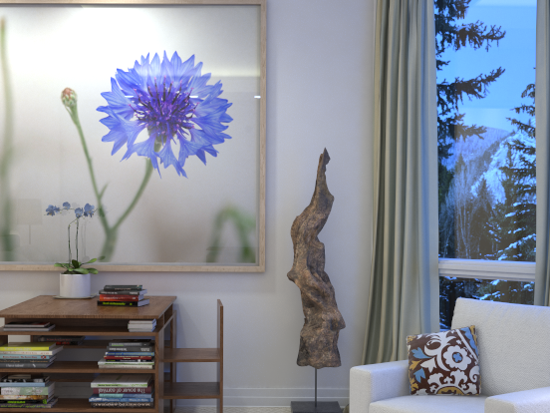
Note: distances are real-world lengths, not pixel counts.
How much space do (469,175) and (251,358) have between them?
59.3 inches

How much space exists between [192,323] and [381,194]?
1230 millimetres

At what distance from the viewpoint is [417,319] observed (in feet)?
14.8

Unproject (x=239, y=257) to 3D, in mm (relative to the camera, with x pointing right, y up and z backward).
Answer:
(-192, -278, -4754)

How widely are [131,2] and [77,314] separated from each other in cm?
180

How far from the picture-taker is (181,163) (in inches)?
187

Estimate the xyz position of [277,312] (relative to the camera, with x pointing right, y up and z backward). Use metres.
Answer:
(0.01, -0.58, -4.77)

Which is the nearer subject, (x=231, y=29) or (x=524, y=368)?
(x=524, y=368)

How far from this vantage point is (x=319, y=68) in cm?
478

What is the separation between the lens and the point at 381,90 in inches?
184

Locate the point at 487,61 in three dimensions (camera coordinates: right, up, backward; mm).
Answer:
(1049, 714, -4420)

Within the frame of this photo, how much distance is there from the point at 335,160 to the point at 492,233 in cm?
93

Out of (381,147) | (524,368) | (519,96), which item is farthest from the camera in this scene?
(381,147)

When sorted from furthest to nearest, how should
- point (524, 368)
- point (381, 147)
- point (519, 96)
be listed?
1. point (381, 147)
2. point (519, 96)
3. point (524, 368)

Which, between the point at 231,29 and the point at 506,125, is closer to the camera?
the point at 506,125

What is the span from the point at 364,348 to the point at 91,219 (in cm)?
162

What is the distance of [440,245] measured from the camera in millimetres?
4580

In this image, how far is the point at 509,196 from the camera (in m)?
4.33

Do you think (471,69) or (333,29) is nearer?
(471,69)

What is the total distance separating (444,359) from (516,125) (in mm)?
1430

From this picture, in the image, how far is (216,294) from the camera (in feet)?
15.6

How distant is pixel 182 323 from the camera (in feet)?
15.6

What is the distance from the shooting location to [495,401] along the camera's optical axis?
9.42ft
